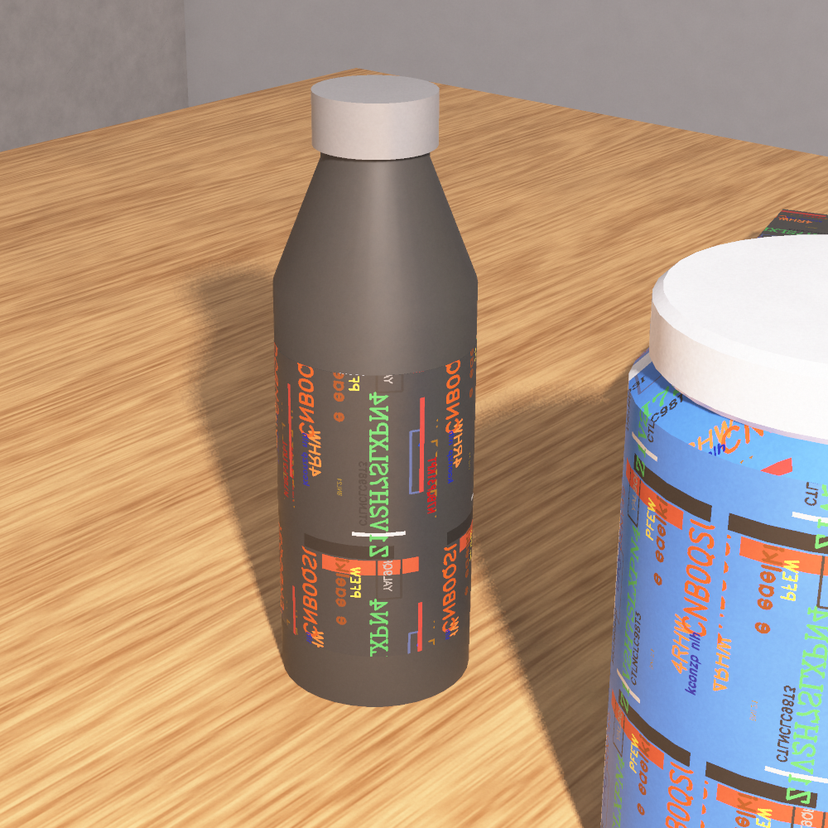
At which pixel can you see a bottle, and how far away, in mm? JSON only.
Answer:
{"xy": [375, 406], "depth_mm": 402}

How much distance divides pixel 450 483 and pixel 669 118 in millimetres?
3571

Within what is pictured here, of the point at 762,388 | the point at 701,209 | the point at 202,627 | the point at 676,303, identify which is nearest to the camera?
the point at 762,388

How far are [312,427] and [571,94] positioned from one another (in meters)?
3.673

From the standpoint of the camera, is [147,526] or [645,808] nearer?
[645,808]

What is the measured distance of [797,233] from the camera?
707 millimetres

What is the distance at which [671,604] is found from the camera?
1.062ft

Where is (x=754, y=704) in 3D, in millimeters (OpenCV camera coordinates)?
(63, 54, 316)

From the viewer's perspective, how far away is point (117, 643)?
1.517 ft

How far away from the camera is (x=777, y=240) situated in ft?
1.167

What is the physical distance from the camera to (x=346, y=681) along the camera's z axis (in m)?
0.433

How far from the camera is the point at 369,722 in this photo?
0.429 metres

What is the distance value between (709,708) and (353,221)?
0.141 metres

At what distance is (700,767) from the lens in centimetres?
32.9

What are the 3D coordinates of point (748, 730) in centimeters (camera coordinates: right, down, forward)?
(6.3, 5.9, 31.9)

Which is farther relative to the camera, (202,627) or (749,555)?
(202,627)

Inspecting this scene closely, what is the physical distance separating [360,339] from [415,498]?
1.73 inches

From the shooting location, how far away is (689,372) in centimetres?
31.0
